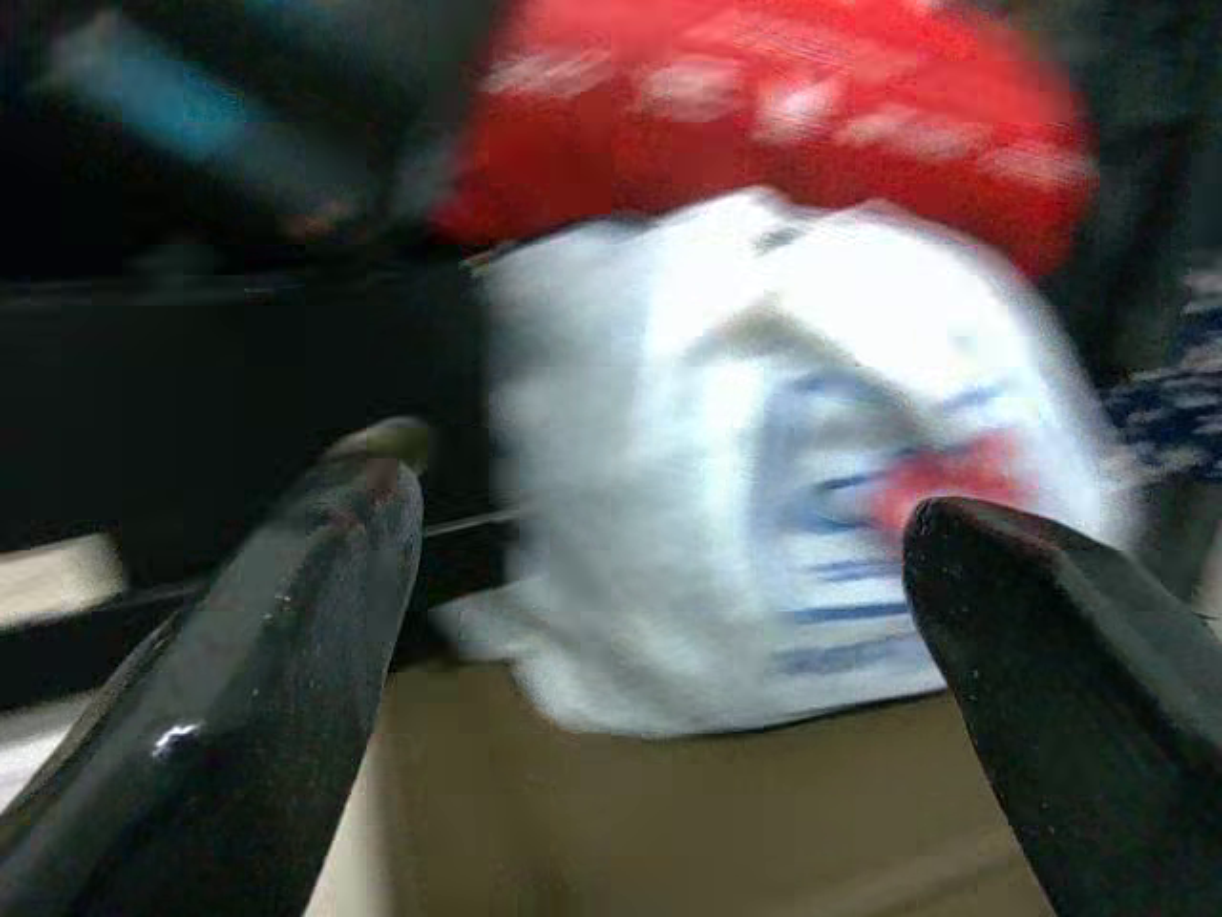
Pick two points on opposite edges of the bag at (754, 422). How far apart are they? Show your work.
Actual size ≈ 24.2 cm
Edges: (709, 203), (815, 714)
Size in pixels = √((815 − 709)² + (714 − 203)²) = 522 px
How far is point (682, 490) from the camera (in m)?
0.305
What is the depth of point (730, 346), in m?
0.313
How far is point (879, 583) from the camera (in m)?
0.322
